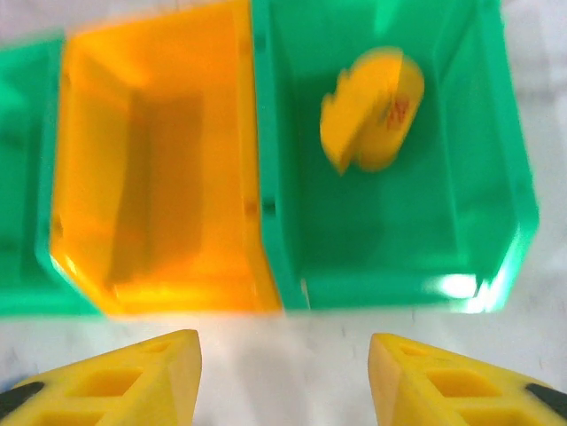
Question: What is the distance between the camera and the orange bin located at (150, 160)? (Unit: cm) A rough figure will do.
Answer: 28cm

Question: Work out how far the spot at pixel (394, 248) is from the camera's viewpoint. (Unit: cm) A rough figure will do.
Answer: 23cm

Question: So is the spot at pixel (463, 224) further from the camera than 10cm, would you say?
Answer: Yes

Question: Find the depth of the spot at pixel (315, 190). (Unit: cm) A rough figure will do.
Answer: 24cm

Question: Depth-wise, which is further back, the spot at pixel (383, 272) or the spot at pixel (165, 352)?
Answer: The spot at pixel (383, 272)

